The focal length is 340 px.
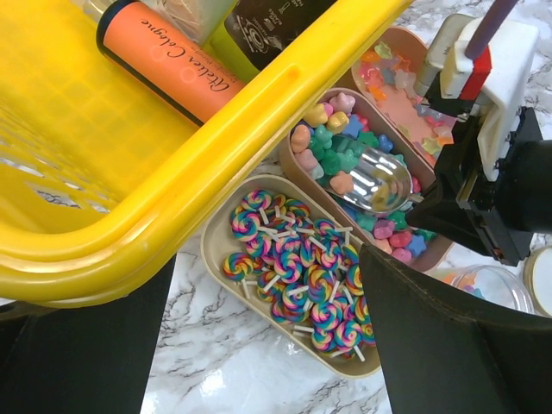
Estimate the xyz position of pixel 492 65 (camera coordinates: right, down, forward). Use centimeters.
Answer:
(9.8, -6.7, 15.3)

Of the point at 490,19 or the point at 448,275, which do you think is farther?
the point at 448,275

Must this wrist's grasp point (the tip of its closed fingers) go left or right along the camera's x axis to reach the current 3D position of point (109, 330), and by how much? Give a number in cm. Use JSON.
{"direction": "left", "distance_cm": 4.1}

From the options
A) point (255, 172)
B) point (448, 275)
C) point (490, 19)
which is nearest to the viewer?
point (490, 19)

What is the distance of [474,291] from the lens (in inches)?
13.79

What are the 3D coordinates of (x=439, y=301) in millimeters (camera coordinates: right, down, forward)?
(39, 22, 82)

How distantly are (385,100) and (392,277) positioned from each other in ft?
1.013

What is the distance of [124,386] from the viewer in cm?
10.3

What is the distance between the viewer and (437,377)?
75mm

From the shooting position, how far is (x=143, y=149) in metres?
0.297

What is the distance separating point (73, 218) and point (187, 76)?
0.640 feet

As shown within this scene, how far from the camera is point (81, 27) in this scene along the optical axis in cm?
30.3

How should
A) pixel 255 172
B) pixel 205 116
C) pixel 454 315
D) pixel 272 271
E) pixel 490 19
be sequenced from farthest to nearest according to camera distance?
1. pixel 255 172
2. pixel 272 271
3. pixel 205 116
4. pixel 490 19
5. pixel 454 315

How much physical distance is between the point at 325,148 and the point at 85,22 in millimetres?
248

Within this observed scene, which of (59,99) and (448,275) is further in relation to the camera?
(448,275)

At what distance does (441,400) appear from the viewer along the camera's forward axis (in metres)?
0.074

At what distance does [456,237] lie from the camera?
0.877 feet

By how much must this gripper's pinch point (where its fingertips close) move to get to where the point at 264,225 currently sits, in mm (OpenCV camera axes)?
(-6, -6, 146)

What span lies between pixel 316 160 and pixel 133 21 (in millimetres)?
188

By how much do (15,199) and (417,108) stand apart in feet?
1.277

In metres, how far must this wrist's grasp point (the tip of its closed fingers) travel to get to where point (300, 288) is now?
0.137

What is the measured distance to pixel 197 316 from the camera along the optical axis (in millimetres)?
290

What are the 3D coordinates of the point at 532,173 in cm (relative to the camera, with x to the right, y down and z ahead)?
(14.2, -2.1, 18.7)

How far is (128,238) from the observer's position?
64 millimetres

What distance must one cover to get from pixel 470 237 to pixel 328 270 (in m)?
0.115

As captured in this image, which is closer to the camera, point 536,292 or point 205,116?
point 205,116

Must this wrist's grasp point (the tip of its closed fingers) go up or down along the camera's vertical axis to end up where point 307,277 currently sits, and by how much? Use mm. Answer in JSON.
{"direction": "down", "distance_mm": 37}
